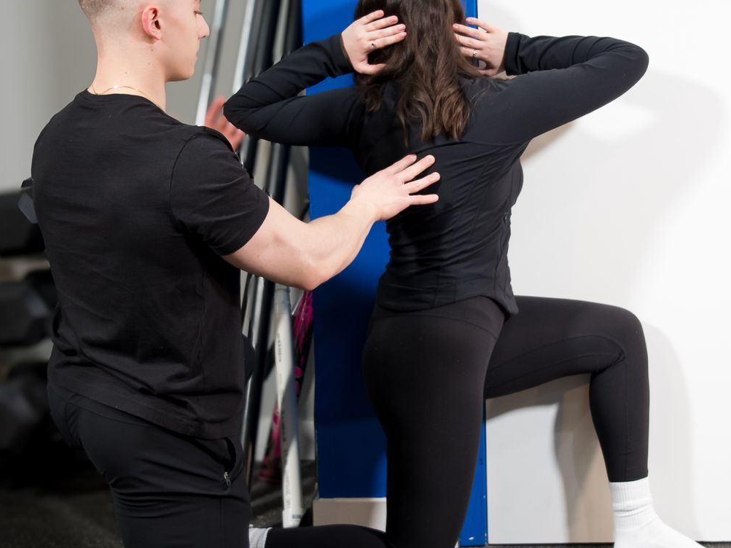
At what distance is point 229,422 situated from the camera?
5.99 ft

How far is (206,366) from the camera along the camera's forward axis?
1.78 meters

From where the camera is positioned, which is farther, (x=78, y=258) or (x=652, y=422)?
(x=652, y=422)

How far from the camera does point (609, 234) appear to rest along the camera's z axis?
2402mm

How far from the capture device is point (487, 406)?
96.8 inches

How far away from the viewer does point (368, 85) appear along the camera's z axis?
2127 mm

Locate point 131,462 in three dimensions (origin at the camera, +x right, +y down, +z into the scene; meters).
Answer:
(-0.39, 0.31, 1.73)

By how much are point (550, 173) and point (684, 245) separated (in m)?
0.34

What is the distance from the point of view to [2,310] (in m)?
3.12

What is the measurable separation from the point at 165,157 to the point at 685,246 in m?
1.29

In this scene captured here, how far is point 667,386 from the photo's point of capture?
7.93ft

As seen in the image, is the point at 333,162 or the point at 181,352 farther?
the point at 333,162

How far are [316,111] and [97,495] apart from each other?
60.3 inches

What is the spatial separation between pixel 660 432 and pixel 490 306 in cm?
58

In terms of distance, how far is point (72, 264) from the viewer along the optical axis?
1.72m

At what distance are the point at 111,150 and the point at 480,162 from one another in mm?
755

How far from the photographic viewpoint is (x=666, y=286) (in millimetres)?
2404

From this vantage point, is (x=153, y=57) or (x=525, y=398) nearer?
(x=153, y=57)

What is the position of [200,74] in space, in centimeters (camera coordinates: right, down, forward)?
(-55, -66, 347)

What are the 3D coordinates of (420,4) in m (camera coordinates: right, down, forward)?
(0.11, -0.52, 2.05)

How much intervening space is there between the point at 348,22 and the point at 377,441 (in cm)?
99
